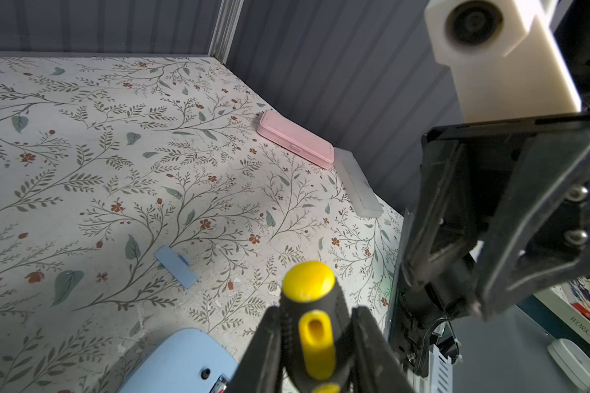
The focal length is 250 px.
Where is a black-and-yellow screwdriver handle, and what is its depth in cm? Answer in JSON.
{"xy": [316, 331], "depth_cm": 6.7}
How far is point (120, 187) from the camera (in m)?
0.323
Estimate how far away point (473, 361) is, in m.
0.437
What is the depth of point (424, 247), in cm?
11.2
